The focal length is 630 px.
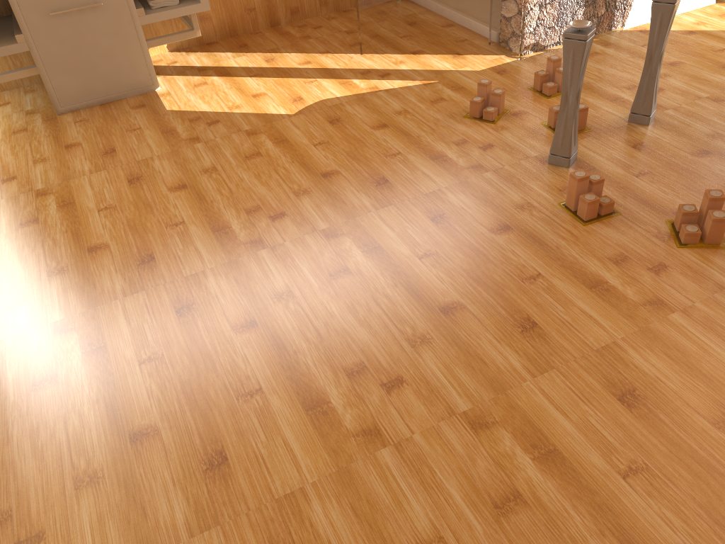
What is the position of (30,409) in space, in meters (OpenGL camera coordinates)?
(-0.82, -0.34, -1.55)

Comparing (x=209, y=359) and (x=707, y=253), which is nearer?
(x=209, y=359)

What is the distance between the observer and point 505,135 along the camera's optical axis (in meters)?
2.40

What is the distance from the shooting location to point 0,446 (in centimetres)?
147

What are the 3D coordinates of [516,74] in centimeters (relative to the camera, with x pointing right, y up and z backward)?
(69, 89, -282)

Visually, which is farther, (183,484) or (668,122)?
(668,122)

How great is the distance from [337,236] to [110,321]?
0.71m

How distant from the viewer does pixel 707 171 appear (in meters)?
2.09

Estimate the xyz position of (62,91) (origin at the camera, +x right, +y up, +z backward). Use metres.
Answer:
(-1.37, 0.82, -2.86)

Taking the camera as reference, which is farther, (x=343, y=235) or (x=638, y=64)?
(x=638, y=64)

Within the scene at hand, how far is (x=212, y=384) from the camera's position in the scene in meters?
1.56

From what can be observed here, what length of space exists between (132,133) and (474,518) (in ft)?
7.16

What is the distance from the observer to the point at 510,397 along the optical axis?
4.75 ft

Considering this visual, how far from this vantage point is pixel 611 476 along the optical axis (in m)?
1.28

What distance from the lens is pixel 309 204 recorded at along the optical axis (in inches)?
84.6

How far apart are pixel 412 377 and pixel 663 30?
155cm

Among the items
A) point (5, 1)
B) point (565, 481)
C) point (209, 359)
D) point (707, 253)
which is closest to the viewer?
point (565, 481)

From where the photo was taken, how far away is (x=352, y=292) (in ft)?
5.83

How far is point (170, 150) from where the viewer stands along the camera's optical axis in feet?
8.34

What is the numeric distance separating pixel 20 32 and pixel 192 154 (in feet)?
3.22

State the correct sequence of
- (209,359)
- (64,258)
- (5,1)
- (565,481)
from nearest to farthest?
(565,481) < (209,359) < (64,258) < (5,1)

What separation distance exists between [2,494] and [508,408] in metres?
1.13

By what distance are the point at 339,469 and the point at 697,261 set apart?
45.6 inches
